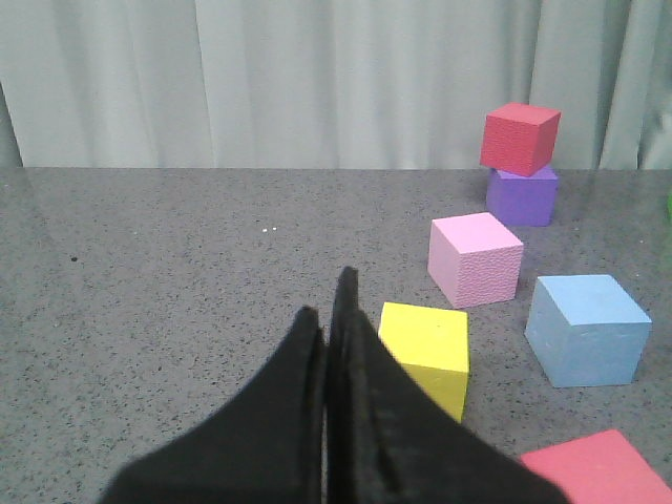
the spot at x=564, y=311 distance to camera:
0.37 m.
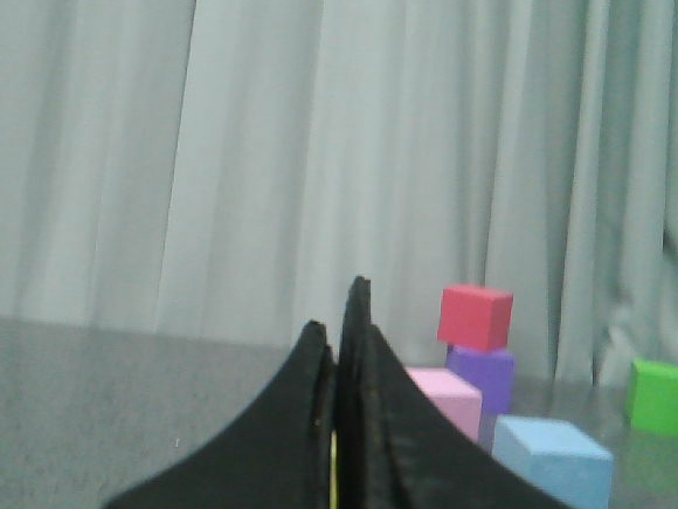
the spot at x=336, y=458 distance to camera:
0.12 m.
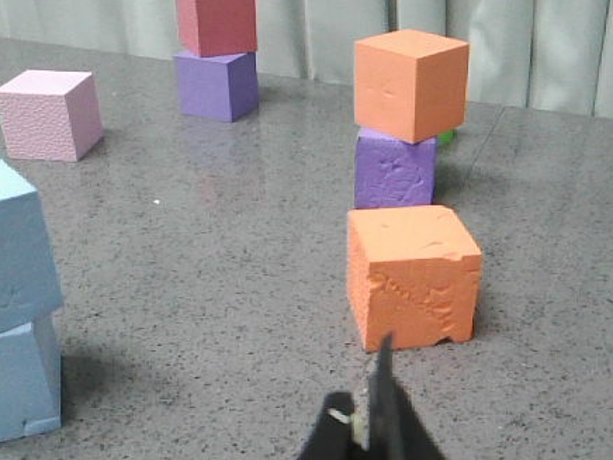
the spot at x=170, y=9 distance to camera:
0.87 m.
